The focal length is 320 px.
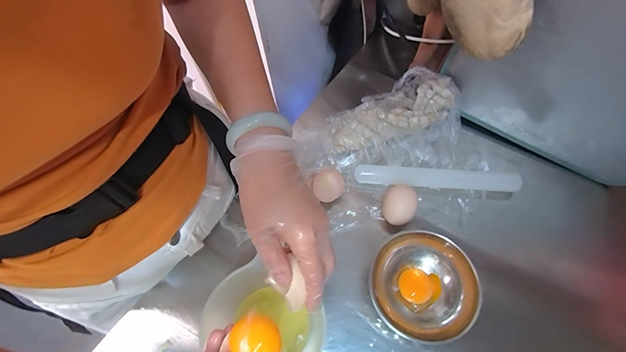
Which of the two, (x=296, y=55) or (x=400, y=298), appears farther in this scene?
(x=296, y=55)

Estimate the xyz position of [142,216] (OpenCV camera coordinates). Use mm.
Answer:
(-151, 36, 283)

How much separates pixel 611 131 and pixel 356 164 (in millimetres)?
301

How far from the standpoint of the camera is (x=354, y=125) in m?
0.455

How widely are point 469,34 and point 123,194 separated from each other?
0.355m

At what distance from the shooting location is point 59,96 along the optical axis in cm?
17.4

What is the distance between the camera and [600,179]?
1.426 ft

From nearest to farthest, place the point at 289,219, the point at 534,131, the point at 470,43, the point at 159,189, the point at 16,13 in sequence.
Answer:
the point at 16,13 → the point at 289,219 → the point at 159,189 → the point at 470,43 → the point at 534,131

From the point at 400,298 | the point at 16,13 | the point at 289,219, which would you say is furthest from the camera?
the point at 400,298

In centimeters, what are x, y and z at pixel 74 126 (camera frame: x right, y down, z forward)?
(-14.2, -2.9, 19.0)

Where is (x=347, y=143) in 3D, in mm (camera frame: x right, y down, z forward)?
(49, -46, 454)

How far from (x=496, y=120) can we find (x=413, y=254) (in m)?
0.242

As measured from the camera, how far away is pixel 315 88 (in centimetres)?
78.7

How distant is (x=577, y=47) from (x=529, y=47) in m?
0.043

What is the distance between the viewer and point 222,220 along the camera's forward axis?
430mm

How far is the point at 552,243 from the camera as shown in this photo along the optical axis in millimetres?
593

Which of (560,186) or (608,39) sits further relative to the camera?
(560,186)

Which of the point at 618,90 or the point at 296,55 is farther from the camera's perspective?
the point at 296,55

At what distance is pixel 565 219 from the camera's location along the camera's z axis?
53.0 centimetres

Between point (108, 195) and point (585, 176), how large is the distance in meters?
0.583

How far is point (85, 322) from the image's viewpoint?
0.403m

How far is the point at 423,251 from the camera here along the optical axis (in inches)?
14.64

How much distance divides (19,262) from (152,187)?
11.7 cm
